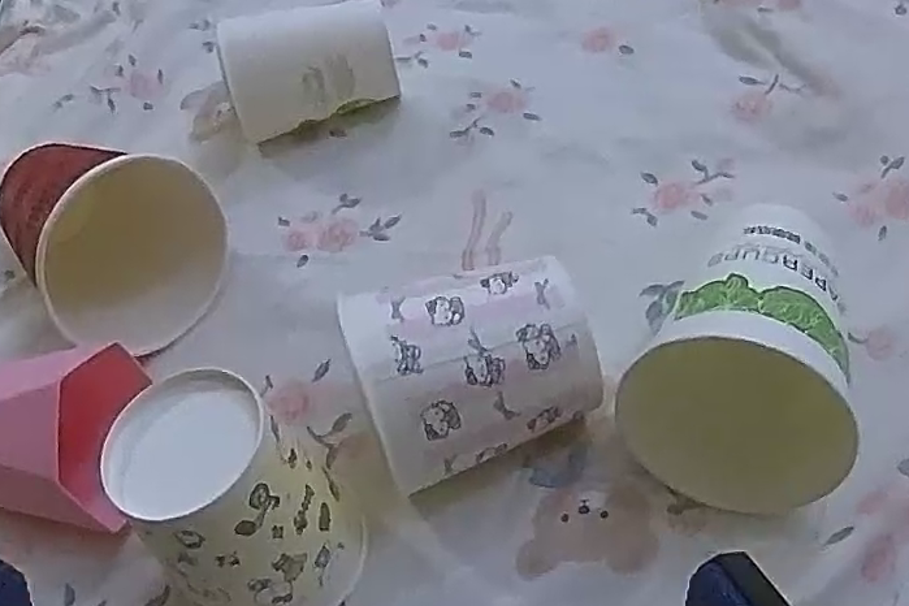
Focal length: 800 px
### Compared with the Hello Kitty cup seen at [471, 364], which side edge of the frame is the green-print cup seen at [731, 405] closer to, right or left?
Right.

### Would the green-print cup seen at [731, 405] be in the half of this photo touching the neighbouring image if the neighbour went on the left?
No.

